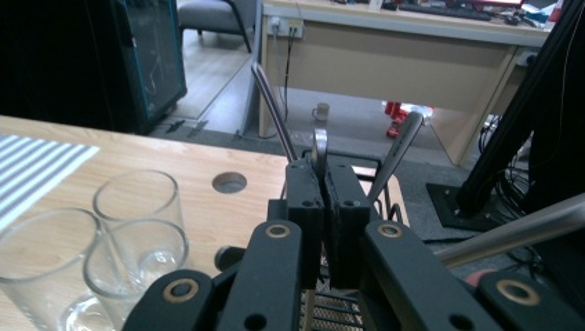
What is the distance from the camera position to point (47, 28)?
1.188 metres

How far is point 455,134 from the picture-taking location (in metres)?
1.770

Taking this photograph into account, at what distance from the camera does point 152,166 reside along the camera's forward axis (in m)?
0.448

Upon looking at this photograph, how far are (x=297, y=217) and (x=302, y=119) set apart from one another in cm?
196.8

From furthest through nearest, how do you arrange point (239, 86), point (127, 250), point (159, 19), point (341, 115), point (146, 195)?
point (239, 86)
point (341, 115)
point (159, 19)
point (146, 195)
point (127, 250)

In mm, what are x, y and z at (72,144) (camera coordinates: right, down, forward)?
(-350, -36, 476)

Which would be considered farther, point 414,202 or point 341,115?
point 341,115

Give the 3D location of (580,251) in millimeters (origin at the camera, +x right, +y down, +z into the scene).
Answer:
(1059, 313, 1091)

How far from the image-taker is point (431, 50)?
1.397 meters

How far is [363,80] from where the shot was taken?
1.520m

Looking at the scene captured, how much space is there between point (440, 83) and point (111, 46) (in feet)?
5.037

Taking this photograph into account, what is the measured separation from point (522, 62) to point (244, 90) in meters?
1.754

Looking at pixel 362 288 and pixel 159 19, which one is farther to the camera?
pixel 159 19

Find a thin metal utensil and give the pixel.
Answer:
(319,149)

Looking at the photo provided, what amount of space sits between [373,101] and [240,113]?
1.075 m

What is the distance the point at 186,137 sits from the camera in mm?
1734

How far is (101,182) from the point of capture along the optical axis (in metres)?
0.409

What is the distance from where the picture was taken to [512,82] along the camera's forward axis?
4.679ft
